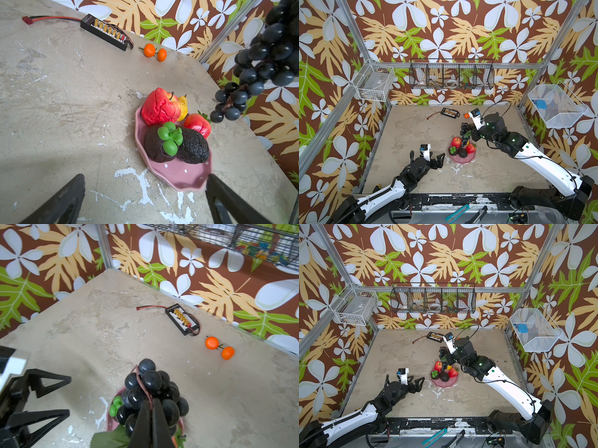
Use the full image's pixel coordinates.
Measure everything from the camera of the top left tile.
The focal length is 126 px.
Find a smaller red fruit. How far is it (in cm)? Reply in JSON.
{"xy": [197, 123], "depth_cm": 27.6}
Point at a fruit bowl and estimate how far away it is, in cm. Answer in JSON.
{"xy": [178, 178], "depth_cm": 22.8}
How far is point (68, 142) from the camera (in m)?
0.182
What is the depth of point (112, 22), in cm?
50.2
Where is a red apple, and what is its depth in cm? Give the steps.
Position in the image: (159, 106)
Opposite edges: (142, 108), (180, 103)
Apparent size = √((180 - 142)² + (108 - 103)²) = 38 px
Physical size ≈ 7.2 cm
Depth = focal length × physical size / apparent size = 126 × 7.2 / 38 = 23.9 cm
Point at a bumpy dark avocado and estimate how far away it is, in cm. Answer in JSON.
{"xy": [194, 145], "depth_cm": 21.9}
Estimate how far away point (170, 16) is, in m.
0.561
